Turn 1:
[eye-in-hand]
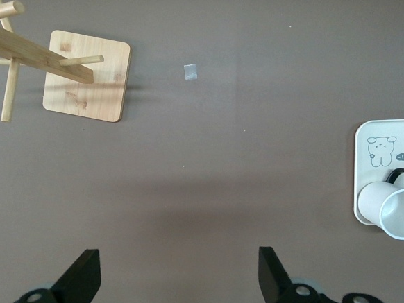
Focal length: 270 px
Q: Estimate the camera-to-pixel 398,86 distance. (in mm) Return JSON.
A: {"value_mm": 545}
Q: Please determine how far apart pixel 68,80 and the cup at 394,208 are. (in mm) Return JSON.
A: {"value_mm": 727}
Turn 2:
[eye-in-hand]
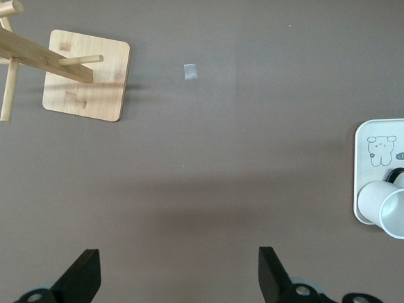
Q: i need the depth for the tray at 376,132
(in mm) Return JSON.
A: {"value_mm": 551}
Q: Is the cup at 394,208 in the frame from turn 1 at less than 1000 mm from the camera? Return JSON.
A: {"value": true}
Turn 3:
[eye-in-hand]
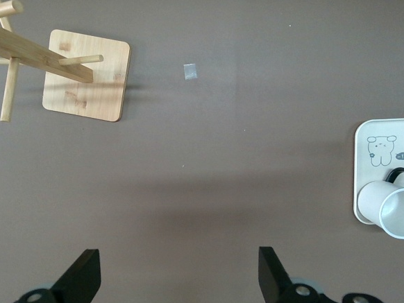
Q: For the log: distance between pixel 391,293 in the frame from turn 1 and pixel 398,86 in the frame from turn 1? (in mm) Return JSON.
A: {"value_mm": 442}
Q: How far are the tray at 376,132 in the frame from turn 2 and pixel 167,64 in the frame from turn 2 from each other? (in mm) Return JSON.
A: {"value_mm": 448}
